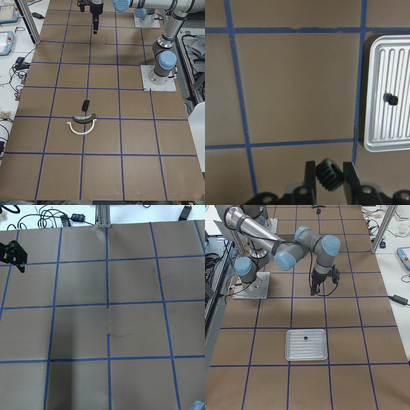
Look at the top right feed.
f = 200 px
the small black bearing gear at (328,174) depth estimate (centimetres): 14.6
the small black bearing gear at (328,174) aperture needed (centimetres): 1.9
